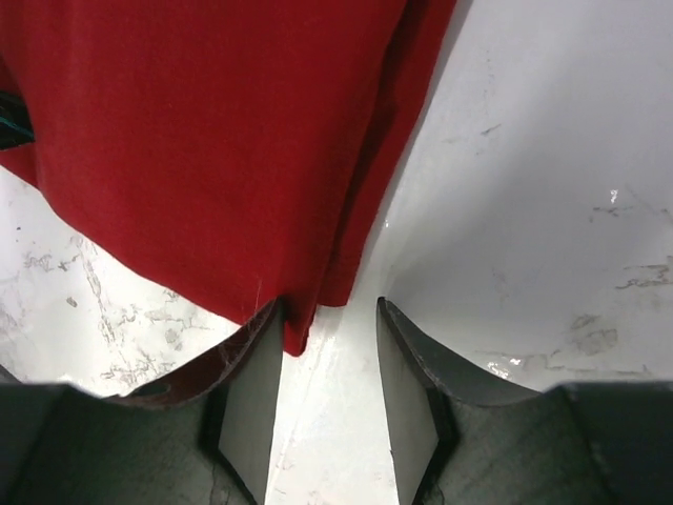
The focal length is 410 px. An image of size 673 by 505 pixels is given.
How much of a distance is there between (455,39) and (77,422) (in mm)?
120

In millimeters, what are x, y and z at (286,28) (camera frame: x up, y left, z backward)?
(65, 14, -119)

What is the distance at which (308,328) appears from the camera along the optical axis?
0.553ft

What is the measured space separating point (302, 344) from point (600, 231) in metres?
0.115

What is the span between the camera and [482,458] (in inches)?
2.08

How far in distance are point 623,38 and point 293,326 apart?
136 mm

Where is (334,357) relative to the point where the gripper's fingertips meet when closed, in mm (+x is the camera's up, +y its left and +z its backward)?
(-22, -2, -23)

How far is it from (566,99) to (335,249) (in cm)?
8.2

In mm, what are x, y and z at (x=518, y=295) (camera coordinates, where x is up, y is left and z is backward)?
(-13, -57, -127)

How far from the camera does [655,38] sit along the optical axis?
93 mm

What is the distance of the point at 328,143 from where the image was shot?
128mm

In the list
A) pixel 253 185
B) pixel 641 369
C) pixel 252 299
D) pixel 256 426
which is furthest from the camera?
pixel 252 299

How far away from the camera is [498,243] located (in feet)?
0.410

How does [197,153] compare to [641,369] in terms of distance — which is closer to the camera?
[641,369]

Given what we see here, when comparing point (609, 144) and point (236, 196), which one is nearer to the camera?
point (609, 144)

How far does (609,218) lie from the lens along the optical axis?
0.358 feet

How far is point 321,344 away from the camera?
6.80 inches

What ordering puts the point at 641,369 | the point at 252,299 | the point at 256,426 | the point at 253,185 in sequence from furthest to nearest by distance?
the point at 252,299 → the point at 253,185 → the point at 641,369 → the point at 256,426

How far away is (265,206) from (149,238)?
6.5cm

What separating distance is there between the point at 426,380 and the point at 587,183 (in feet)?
0.237

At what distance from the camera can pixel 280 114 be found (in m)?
0.131

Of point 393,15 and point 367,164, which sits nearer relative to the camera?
point 393,15

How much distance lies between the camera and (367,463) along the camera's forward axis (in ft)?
0.602

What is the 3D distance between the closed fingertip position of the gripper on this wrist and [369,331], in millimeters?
21

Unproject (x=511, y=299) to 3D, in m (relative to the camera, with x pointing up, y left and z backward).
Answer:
(-0.014, -0.056, -0.129)

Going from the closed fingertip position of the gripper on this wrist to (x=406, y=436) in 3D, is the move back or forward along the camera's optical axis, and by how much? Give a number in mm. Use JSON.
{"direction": "back", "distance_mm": 59}

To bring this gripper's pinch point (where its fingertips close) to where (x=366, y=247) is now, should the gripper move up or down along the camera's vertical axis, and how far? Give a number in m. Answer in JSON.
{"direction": "up", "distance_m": 0.023}
